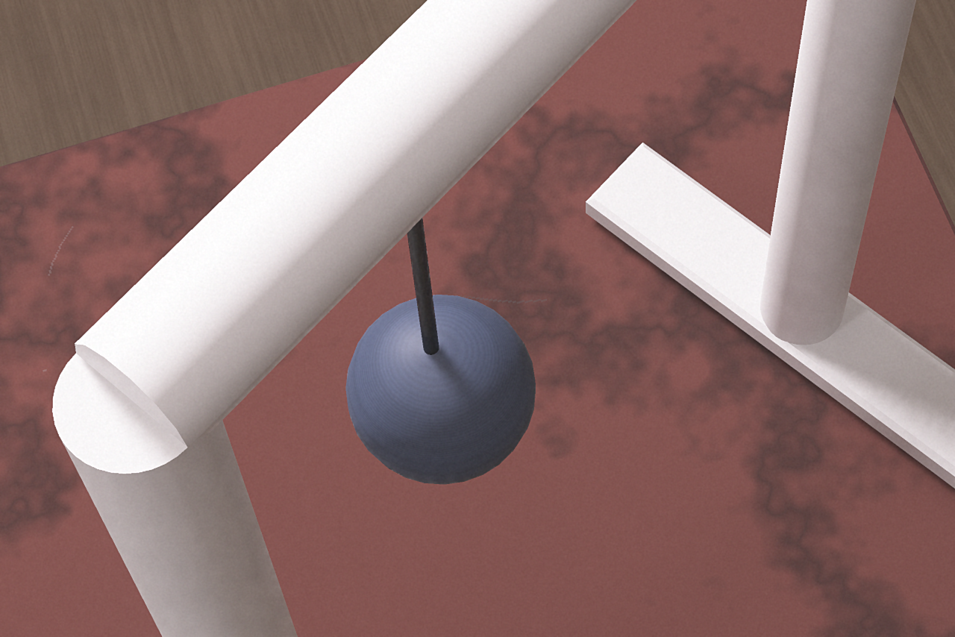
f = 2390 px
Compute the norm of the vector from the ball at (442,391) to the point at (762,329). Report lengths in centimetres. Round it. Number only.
28

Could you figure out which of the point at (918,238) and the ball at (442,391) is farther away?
point at (918,238)

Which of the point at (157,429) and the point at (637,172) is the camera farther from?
point at (637,172)

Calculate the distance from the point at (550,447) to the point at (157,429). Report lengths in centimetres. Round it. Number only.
38

